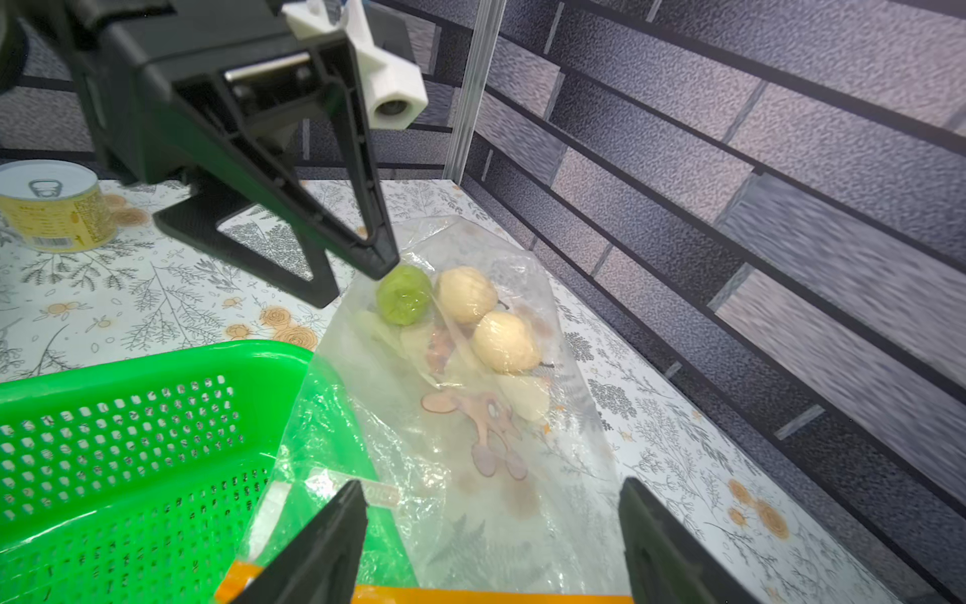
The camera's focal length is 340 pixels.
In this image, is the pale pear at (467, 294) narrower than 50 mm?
no

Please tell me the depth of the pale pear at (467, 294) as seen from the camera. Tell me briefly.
The pale pear at (467, 294) sits 437 mm from the camera.

